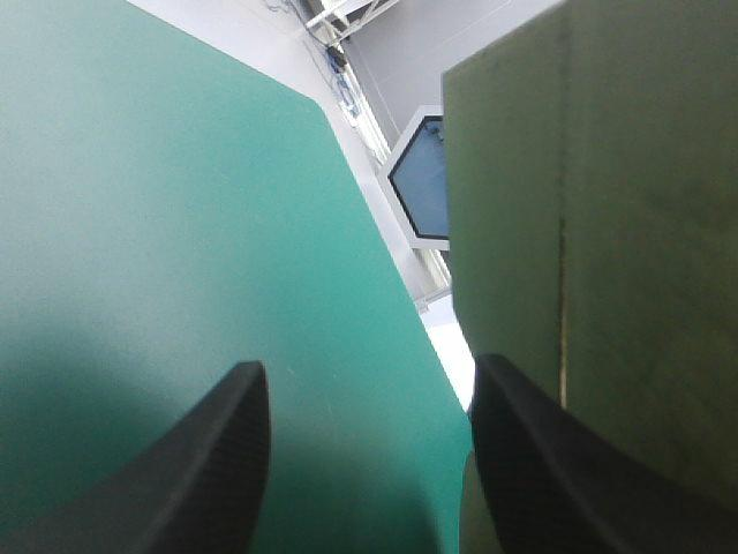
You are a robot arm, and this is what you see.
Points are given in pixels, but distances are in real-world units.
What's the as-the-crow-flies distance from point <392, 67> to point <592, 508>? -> About 1.286 m.
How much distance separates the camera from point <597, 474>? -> About 0.073 m.
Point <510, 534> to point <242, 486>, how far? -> About 0.046 m.
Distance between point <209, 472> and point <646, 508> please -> About 0.057 m.
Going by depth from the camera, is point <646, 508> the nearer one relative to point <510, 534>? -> Yep.
